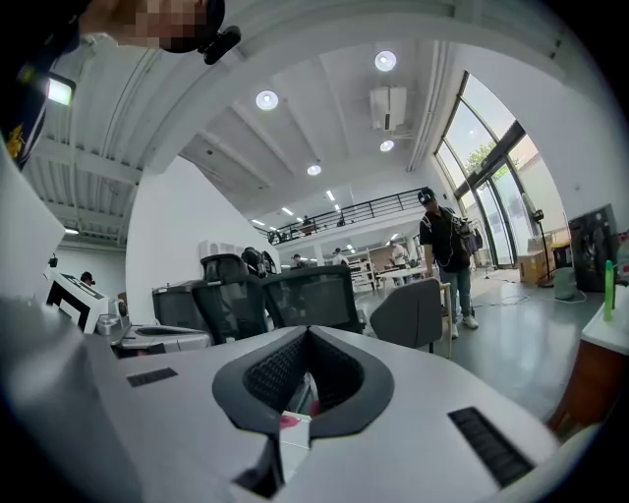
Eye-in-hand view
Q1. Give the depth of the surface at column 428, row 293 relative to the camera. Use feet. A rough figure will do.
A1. Around 2 feet.

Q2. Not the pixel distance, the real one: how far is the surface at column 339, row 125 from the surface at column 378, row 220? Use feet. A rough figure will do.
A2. Around 11 feet.

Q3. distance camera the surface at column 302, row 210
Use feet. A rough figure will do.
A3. Around 19 feet.

